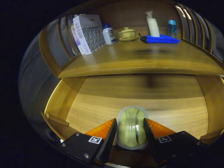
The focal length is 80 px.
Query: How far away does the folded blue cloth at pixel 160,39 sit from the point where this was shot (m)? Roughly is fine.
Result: 0.19
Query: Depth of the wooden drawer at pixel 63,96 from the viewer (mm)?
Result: 246
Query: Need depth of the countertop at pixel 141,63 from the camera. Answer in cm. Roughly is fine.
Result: 13
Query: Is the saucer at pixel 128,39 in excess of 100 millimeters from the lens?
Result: Yes
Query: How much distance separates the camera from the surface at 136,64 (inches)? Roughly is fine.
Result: 5
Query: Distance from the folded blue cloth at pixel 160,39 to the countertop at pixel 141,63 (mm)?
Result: 187
